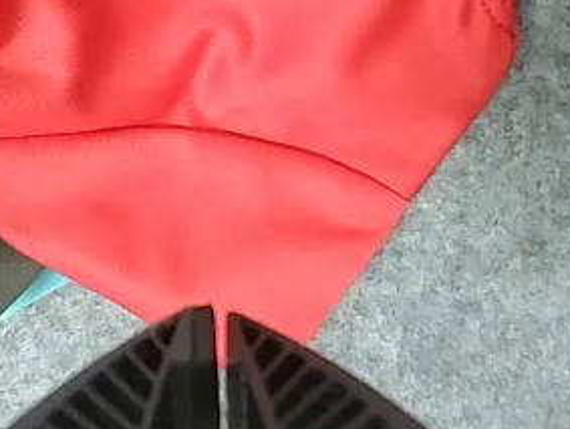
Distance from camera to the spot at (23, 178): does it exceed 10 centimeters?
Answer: Yep.
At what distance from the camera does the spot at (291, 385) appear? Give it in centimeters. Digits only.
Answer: 11.7
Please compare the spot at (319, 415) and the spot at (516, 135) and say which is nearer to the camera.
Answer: spot at (319, 415)
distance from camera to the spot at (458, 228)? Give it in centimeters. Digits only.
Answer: 23.2
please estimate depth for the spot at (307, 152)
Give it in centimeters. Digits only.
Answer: 20.5
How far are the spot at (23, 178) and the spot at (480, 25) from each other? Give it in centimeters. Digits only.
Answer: 10.6
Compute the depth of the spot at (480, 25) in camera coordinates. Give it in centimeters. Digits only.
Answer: 20.7
